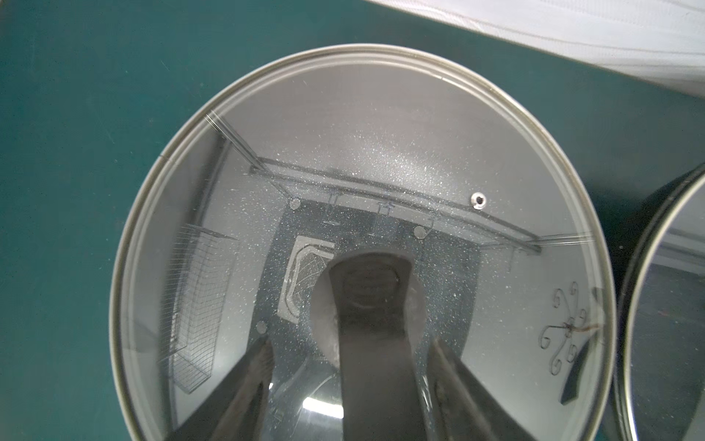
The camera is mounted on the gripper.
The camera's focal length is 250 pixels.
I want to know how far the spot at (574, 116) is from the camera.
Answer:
around 247mm
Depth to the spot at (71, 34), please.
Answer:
around 256mm
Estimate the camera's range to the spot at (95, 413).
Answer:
around 229mm
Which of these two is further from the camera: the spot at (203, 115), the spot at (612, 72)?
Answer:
the spot at (612, 72)
